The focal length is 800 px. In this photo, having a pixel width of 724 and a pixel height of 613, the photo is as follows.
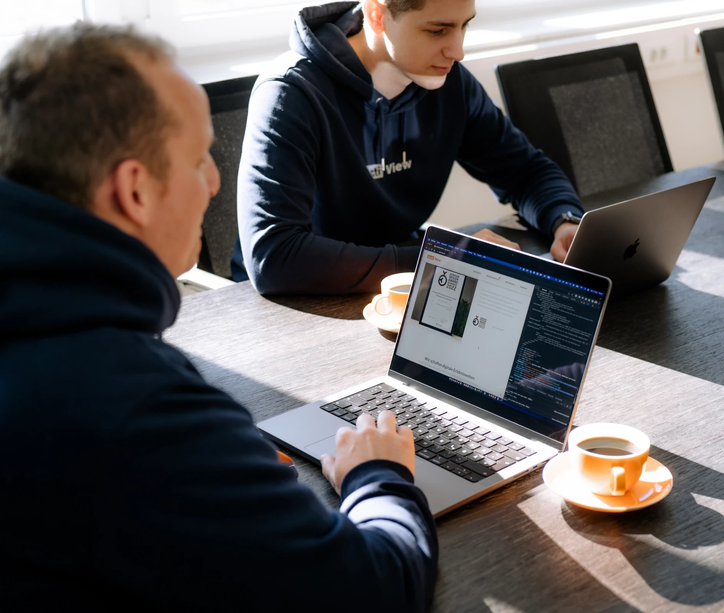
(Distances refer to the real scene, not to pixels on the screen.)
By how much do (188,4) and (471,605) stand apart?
7.41 feet

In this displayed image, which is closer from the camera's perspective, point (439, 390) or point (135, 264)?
point (135, 264)

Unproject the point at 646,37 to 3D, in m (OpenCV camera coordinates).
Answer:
(1.12, -1.06, 3.16)

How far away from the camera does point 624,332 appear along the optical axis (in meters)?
1.24

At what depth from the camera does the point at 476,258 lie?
101 centimetres

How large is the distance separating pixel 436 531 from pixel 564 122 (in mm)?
1663

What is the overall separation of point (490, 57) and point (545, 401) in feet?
6.77

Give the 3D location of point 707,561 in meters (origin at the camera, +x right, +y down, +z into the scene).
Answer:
(0.32, 0.23, 0.73)

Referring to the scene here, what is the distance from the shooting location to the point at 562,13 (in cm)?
336

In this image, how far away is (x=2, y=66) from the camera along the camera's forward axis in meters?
0.61

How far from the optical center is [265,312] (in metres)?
1.34

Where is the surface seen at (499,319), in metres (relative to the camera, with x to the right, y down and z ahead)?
(0.17, 0.02, 0.98)

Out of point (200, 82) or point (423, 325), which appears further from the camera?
point (200, 82)

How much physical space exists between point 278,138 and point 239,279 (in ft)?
1.20

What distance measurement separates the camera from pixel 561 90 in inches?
84.5

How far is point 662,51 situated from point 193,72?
196cm

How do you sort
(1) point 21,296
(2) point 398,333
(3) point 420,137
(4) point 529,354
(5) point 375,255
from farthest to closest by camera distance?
1. (3) point 420,137
2. (5) point 375,255
3. (2) point 398,333
4. (4) point 529,354
5. (1) point 21,296

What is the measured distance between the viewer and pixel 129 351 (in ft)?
1.90

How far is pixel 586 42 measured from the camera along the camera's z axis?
2.99 m

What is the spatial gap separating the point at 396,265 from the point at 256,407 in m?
0.49

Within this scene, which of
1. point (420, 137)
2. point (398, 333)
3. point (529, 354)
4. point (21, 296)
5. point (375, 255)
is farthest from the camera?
point (420, 137)

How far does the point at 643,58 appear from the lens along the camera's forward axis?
128 inches

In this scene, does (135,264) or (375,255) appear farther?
(375,255)
